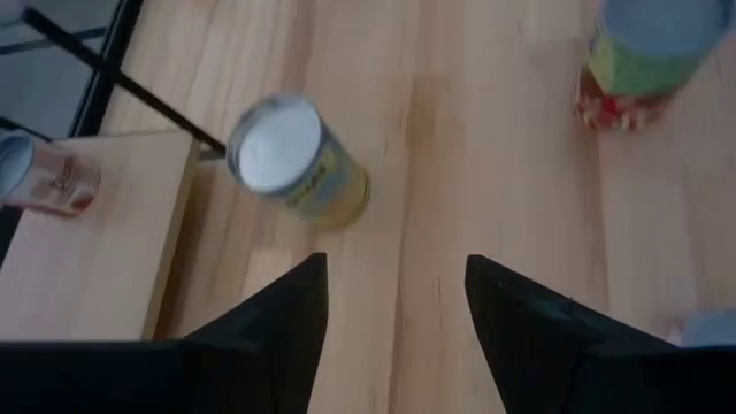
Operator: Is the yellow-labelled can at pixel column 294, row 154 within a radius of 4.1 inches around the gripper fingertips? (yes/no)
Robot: No
